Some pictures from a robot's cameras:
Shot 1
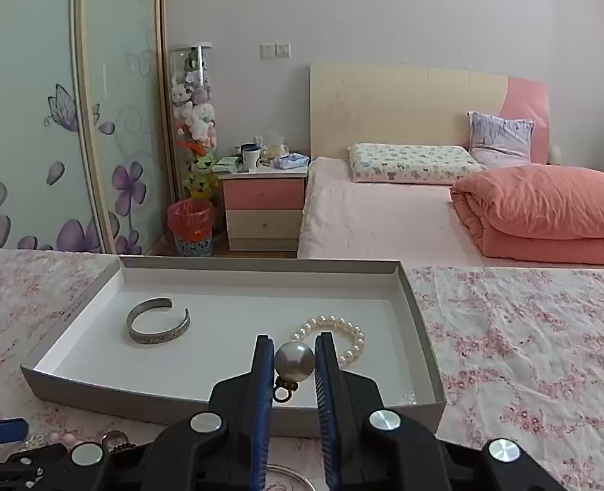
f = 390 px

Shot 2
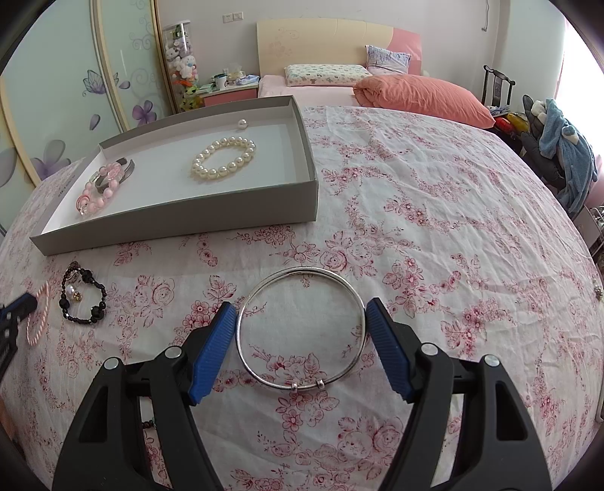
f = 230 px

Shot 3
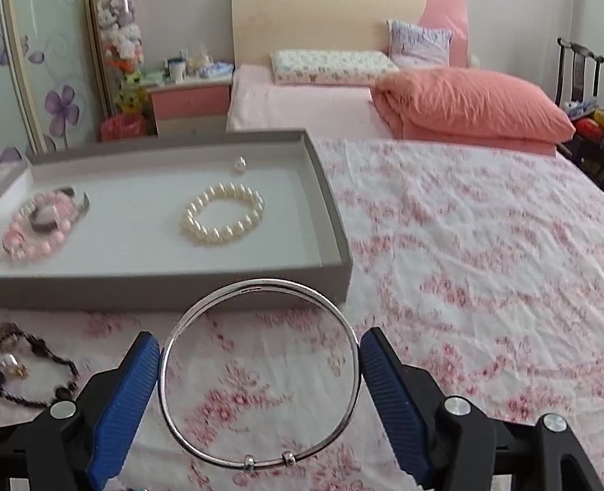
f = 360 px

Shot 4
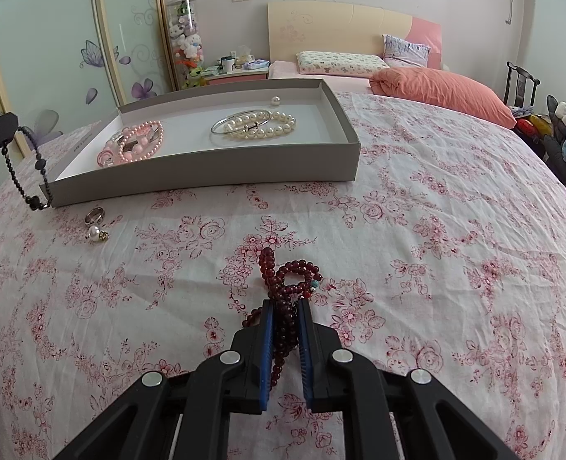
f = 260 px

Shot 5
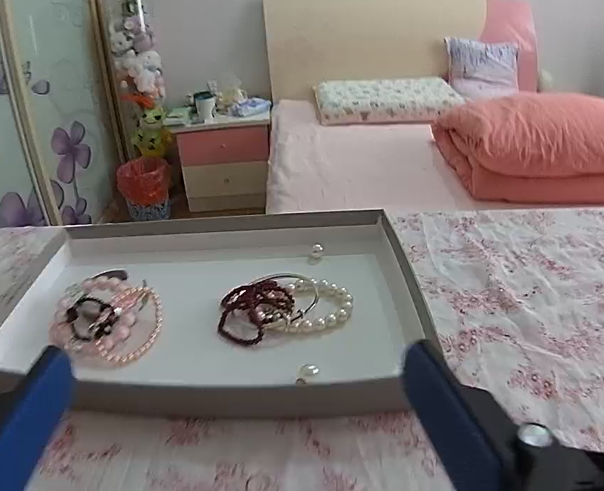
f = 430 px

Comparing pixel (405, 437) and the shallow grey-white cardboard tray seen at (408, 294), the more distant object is the shallow grey-white cardboard tray seen at (408, 294).
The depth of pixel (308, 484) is 0.21 metres.
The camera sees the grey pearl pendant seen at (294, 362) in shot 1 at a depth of 0.12 metres.
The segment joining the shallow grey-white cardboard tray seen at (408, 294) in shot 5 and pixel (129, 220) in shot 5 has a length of 2.06 metres.
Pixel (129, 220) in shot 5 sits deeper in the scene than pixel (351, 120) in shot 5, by 0.37 metres.
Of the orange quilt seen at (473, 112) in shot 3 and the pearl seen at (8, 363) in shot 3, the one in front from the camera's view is the pearl.
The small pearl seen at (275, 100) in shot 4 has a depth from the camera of 0.31 metres.
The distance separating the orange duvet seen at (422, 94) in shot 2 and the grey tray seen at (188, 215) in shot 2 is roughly 1.13 metres.
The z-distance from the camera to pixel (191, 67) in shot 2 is 1.36 metres.
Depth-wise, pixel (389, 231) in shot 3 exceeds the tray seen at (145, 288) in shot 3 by 0.09 metres.
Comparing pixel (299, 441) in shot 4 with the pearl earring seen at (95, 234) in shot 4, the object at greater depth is the pearl earring seen at (95, 234) in shot 4.
